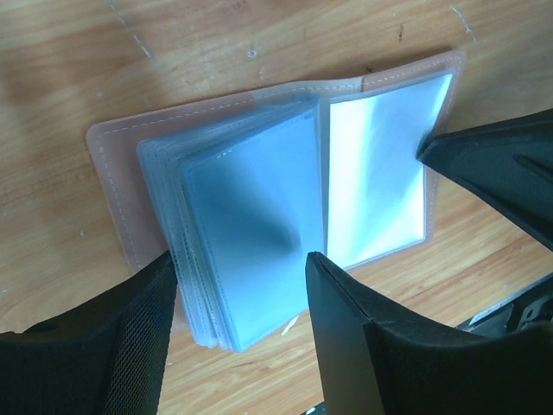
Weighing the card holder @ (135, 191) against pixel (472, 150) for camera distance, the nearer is the card holder @ (135, 191).
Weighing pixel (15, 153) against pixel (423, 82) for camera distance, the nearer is pixel (15, 153).
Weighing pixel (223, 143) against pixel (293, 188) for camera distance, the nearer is pixel (223, 143).
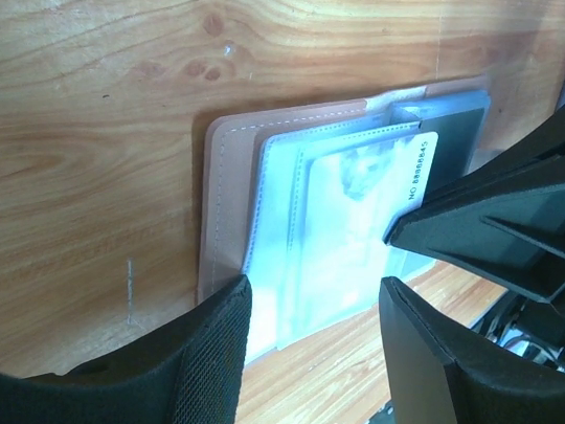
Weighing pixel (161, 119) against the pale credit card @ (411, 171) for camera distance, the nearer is pixel (161, 119).
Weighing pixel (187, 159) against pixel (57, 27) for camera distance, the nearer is pixel (57, 27).
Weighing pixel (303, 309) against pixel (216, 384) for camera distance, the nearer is pixel (216, 384).
